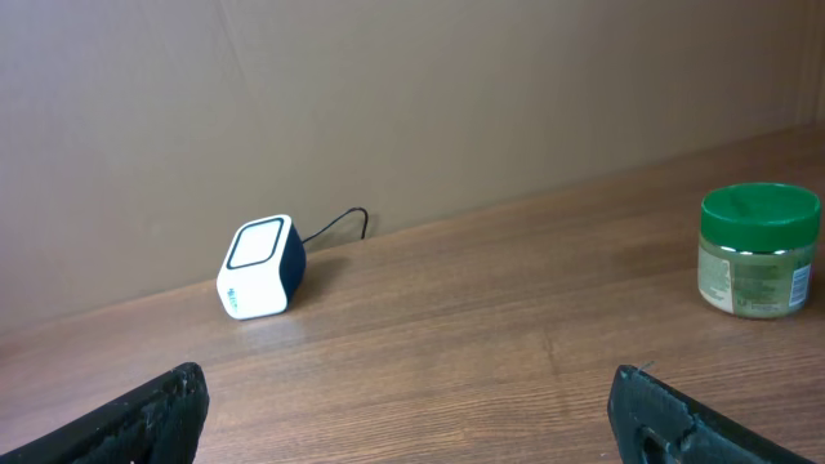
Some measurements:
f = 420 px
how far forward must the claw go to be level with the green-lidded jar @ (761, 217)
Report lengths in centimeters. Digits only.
19

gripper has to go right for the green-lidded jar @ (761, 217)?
Yes

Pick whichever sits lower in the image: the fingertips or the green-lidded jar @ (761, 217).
The fingertips

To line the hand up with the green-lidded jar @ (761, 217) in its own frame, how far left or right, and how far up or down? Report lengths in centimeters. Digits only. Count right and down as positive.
(24, 4)

